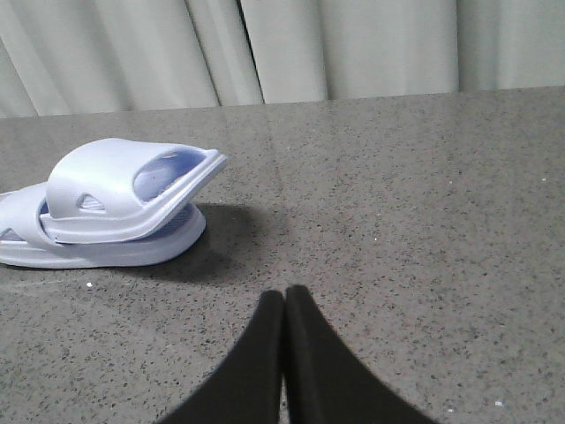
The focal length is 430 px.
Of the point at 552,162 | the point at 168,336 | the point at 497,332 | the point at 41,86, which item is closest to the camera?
the point at 497,332

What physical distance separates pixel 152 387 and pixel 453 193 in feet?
0.908

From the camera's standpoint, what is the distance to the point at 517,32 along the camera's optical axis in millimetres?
482

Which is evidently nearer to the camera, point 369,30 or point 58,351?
point 58,351

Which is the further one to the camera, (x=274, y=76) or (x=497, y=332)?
(x=274, y=76)

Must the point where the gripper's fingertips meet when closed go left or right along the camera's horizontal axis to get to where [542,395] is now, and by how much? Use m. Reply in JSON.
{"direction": "right", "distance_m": 0.130}

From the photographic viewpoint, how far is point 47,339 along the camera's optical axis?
1.053ft

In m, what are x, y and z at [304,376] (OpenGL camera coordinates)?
(0.003, -0.029, -0.074)

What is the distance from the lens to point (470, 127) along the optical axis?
46.0 centimetres

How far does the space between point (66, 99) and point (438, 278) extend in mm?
707

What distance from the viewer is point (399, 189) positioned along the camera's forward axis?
0.393 m

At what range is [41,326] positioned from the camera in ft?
1.095

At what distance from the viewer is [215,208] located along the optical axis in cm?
42.5

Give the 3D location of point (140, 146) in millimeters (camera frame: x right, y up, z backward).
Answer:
(-110, 43, -330)

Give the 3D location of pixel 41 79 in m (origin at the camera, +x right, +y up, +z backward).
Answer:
(-0.415, 0.210, -0.739)

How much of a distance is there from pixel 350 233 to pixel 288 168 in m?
0.136

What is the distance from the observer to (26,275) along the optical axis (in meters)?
0.393

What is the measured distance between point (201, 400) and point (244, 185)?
0.389 m

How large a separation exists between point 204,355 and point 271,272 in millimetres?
81

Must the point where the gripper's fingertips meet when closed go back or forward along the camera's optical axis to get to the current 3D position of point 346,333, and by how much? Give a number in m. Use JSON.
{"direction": "forward", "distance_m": 0.158}

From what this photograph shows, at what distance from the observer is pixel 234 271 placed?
13.53 inches

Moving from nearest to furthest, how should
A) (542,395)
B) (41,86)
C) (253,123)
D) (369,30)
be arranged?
(542,395) < (369,30) < (253,123) < (41,86)

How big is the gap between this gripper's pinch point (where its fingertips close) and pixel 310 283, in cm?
20.2

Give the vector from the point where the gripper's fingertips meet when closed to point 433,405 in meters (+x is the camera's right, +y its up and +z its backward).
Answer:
(0.077, -0.074, -0.111)

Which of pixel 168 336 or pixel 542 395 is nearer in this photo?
pixel 542 395

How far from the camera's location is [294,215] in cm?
39.1

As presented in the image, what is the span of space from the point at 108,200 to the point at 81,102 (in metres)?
0.535
